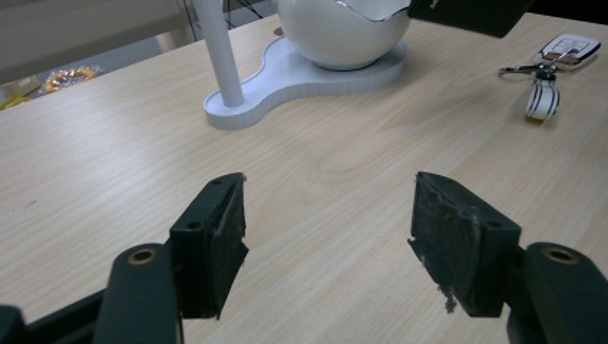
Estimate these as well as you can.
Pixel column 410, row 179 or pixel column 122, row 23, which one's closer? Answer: pixel column 410, row 179
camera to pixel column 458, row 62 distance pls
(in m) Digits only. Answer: 0.352
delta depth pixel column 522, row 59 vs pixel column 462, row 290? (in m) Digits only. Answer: 0.269
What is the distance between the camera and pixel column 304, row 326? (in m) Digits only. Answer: 0.157
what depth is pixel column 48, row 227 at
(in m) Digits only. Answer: 0.218
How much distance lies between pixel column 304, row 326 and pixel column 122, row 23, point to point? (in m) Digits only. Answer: 1.531
